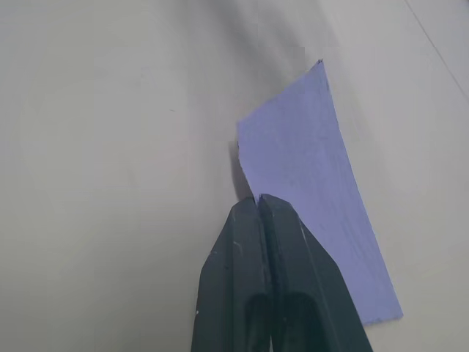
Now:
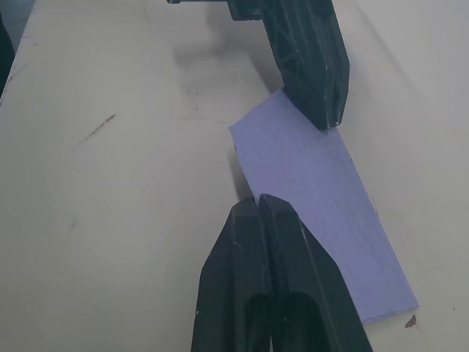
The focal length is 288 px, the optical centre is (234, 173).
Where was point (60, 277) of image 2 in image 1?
out of view
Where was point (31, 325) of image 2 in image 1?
out of view
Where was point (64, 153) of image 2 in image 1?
out of view
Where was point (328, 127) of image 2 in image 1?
moved
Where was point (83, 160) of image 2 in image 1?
out of view
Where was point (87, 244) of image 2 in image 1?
out of view
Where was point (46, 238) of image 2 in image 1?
out of view
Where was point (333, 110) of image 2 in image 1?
moved
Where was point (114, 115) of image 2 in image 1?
out of view
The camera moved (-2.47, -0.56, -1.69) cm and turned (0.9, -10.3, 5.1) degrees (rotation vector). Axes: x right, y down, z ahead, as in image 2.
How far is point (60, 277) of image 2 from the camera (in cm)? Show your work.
Same point in image 1: out of view, so can't triangulate
Depth ≈ 9.0 cm
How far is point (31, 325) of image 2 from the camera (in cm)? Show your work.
Same point in image 1: out of view, so can't triangulate
Depth ≈ 8.3 cm
